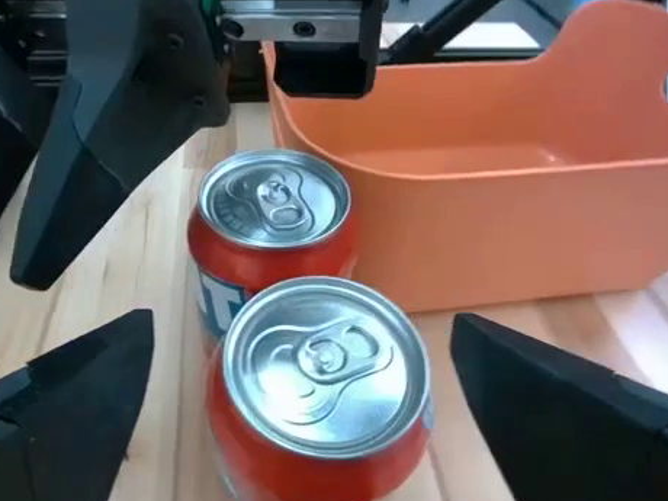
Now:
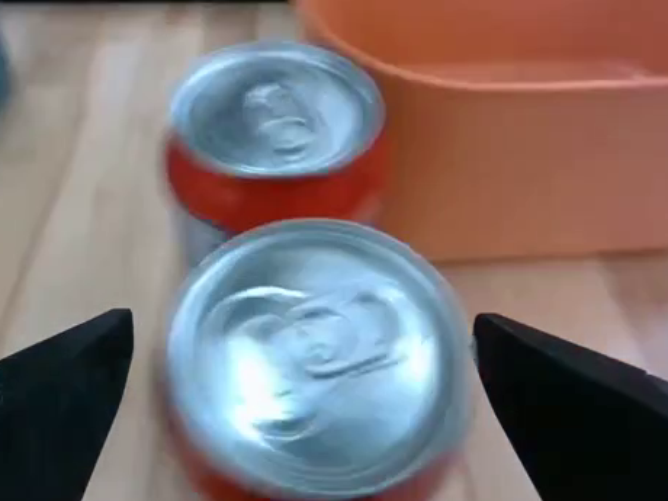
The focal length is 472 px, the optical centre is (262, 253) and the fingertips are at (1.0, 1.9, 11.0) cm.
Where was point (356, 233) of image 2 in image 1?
[344, 285]
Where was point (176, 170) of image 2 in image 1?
[201, 247]
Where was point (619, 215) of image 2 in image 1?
[544, 267]
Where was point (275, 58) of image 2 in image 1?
[268, 162]
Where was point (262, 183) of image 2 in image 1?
[270, 253]
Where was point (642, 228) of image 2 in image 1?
[564, 277]
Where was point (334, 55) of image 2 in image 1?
[310, 157]
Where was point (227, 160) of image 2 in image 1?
[242, 237]
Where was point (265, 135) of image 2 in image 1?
[268, 219]
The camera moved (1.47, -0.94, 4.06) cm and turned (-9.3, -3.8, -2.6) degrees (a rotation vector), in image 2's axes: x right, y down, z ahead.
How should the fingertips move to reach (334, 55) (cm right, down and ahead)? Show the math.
In image 1: (310, 157)
Lens distortion: small
Without the rotation = (310, 157) rotated by (9.3, 3.8, 2.6) degrees = (351, 76)
Parallax in y = 76 - 55 = 21 px
Pixels from centre = 76 - 253 = -177 px
Depth = (focal length · move down - pixels from centre · move ahead) / parallax = (472 · (-0.94) - (-177) · 4.06) / 21 = (-443.68 - (-718.62)) / 21 = 274.94 / 21 = 13.1 cm
Right of the camera = (x - centre x) · depth / focal length = (334 - 262) · 13.1 / 472 = 2.0 cm
Down from the camera = (y - centre y) · depth / focal length = (55 - 253) · 13.1 / 472 = -5.5 cm
From the fingertips = (right, down, depth) - fingertips = (2.0, -5.5, 13.1) - (1.0, 1.9, 11.0) = (1.0, -7.4, 2.1) cm
If I closed now, would that point be between the fingertips? no
